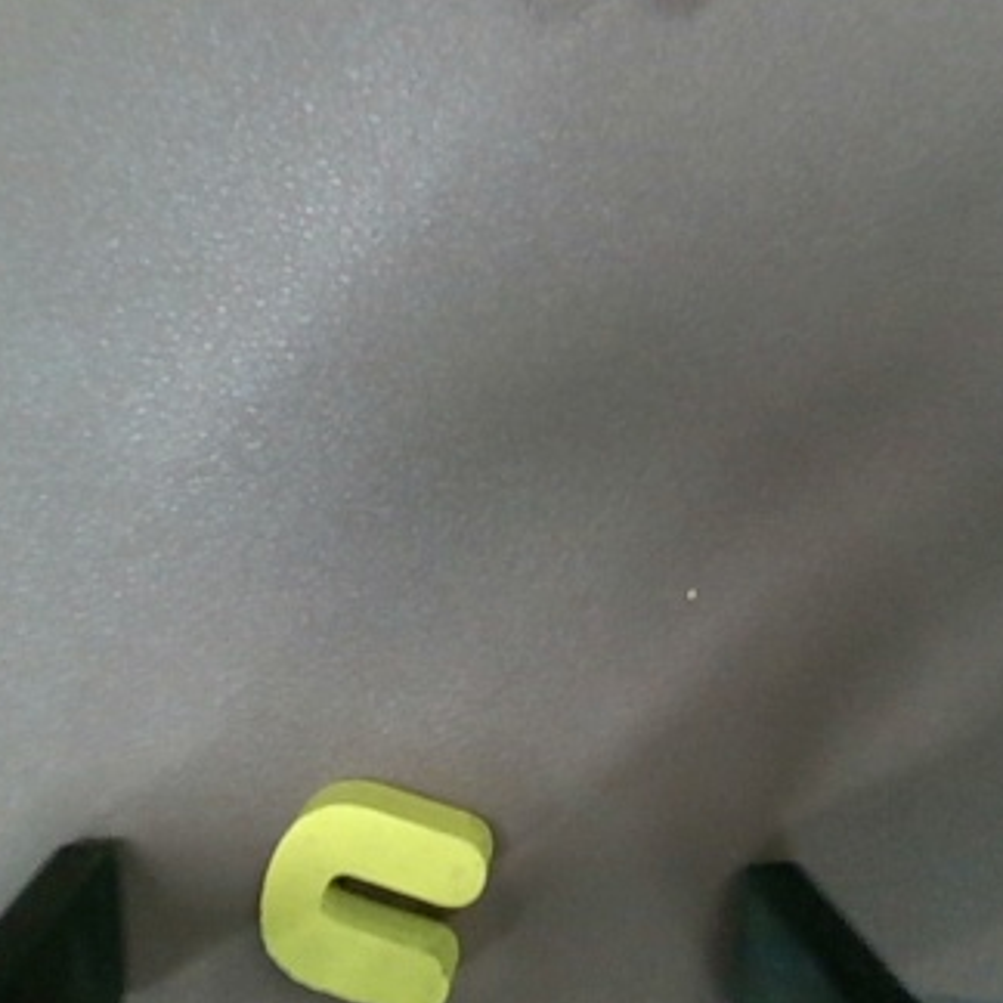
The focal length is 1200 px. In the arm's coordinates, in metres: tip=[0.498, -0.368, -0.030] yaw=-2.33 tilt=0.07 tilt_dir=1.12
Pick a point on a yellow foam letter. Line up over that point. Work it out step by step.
Yellow foam letter: pixel (348, 945)
Where the gripper would land: (436, 878)
Error right in the image ≈ -0.007 m
Error up in the image ≈ 0.004 m
Image right, in the arm's axes = (cos(yaw), sin(yaw)) = (cos(-2.33), sin(-2.33)) = (-0.688, -0.725)
Image up, in the arm's axes = (-sin(yaw), cos(yaw)) = (0.725, -0.688)
Move = error right × image right + error up × image up = -0.007 × (-0.688, -0.725) + 0.004 × (0.725, -0.688) = (0.008, 0.002) m
New position = tip + move = (0.498, -0.368) + (0.008, 0.002) = (0.506, -0.366) m
Distance to move = √(0.008² + 0.002²) = 0.008 m
Lined up before moving (within 0.02 m)? 0.008 < 0.02, so yes
